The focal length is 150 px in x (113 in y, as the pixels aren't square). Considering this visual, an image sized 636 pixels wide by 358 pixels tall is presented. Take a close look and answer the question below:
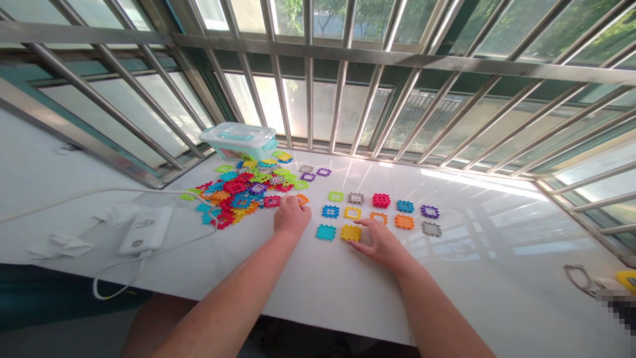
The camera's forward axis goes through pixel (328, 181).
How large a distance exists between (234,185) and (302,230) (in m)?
0.311

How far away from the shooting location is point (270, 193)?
1.698 ft

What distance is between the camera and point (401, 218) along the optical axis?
47.5 cm

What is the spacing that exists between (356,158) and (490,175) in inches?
24.09

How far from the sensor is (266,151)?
2.017ft

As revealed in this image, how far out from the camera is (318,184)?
36.90 inches

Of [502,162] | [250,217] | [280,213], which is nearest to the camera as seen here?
[280,213]

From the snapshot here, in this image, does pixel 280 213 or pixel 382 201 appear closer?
pixel 280 213

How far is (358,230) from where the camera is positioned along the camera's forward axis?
42.9cm

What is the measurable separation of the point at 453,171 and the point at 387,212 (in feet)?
1.595

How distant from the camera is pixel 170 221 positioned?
42.8cm

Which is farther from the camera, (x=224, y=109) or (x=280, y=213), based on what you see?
(x=224, y=109)

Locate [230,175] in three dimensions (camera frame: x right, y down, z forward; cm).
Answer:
(-35.4, -2.8, 55.9)

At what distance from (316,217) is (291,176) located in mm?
225

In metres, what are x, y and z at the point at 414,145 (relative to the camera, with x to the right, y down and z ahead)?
(2.097, -1.148, 3.743)

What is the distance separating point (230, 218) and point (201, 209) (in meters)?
0.111

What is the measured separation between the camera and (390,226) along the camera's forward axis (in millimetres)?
469

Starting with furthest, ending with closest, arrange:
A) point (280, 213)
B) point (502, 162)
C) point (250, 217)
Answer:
point (502, 162) > point (250, 217) > point (280, 213)

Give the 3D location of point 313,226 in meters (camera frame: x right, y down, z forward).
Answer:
(-0.043, 0.169, 0.443)

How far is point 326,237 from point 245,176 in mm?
395

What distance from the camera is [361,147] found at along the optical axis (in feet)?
2.506

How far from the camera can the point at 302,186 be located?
0.554 metres
